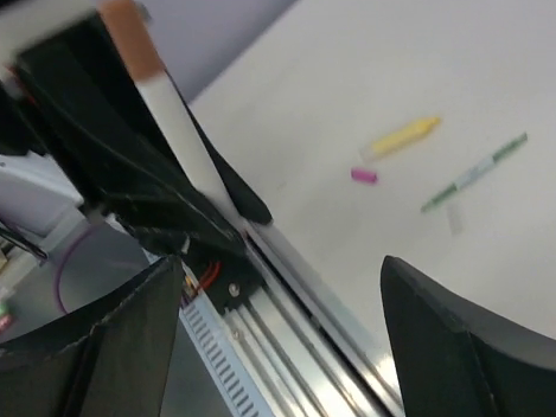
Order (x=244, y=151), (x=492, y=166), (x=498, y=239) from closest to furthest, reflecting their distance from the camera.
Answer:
(x=498, y=239) < (x=492, y=166) < (x=244, y=151)

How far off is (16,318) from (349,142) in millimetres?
606

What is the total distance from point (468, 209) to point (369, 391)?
0.706ft

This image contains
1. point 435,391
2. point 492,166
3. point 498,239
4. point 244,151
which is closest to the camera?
point 435,391

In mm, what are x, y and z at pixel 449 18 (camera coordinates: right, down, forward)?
(231, -256, 615)

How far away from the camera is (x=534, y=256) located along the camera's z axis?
439 millimetres

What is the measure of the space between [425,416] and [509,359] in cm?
4.2

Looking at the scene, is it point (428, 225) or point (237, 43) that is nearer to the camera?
point (428, 225)

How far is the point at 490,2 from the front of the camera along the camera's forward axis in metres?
0.596

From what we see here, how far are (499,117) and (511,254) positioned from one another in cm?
16.4

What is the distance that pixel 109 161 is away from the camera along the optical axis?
0.217m

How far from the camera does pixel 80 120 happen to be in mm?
204

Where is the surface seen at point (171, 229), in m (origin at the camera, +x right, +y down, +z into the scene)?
(-0.054, 0.011, 0.238)

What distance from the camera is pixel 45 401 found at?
0.066 metres

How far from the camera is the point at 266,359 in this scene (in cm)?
52.5

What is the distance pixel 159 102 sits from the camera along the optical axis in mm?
180

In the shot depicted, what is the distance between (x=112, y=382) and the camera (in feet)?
0.294

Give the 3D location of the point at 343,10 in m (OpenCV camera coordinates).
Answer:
(0.102, -0.312, 0.724)

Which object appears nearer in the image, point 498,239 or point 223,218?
point 223,218

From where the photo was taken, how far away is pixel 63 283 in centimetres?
75.2

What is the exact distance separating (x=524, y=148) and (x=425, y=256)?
0.158m

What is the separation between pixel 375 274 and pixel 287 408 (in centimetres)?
17.0

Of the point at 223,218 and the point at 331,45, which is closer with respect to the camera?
the point at 223,218
